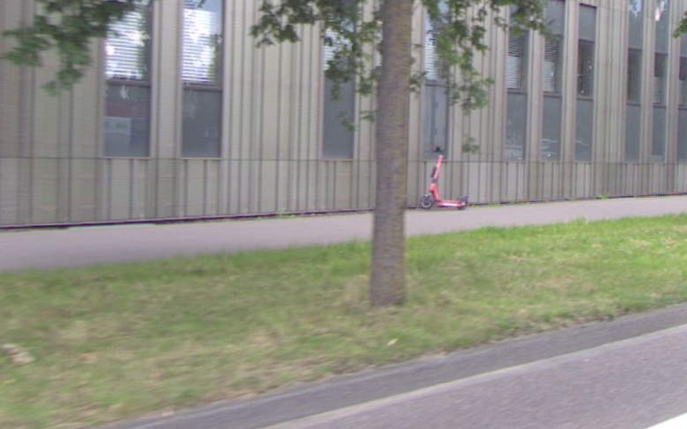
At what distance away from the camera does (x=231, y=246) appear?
447 inches

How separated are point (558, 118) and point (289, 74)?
784 centimetres

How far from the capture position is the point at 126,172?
13251mm

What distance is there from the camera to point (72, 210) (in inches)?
501

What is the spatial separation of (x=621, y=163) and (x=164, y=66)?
13.1m

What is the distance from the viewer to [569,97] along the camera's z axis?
2049 centimetres

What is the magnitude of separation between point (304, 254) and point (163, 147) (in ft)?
13.3

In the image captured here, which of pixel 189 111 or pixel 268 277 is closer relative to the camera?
pixel 268 277

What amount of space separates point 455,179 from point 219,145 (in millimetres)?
5794

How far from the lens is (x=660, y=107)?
76.2 feet

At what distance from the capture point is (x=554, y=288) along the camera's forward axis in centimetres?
843

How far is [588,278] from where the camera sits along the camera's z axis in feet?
29.8

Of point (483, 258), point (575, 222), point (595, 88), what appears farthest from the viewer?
point (595, 88)

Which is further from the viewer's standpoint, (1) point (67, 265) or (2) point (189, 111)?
(2) point (189, 111)

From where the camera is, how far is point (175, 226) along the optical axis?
1322 centimetres

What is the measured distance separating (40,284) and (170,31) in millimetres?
6095

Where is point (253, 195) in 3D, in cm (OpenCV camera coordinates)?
(-151, -32, 1482)

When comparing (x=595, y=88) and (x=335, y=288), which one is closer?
(x=335, y=288)

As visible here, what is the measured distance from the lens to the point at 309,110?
1544 cm

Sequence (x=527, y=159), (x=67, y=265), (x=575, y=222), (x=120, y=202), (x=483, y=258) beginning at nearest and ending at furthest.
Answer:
(x=67, y=265) < (x=483, y=258) < (x=120, y=202) < (x=575, y=222) < (x=527, y=159)

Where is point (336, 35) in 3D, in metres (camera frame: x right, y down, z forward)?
(-0.08, -2.20, 11.06)

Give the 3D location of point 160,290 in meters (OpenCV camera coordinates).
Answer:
(-1.74, 0.69, 8.46)

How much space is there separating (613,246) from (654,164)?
12.3 meters
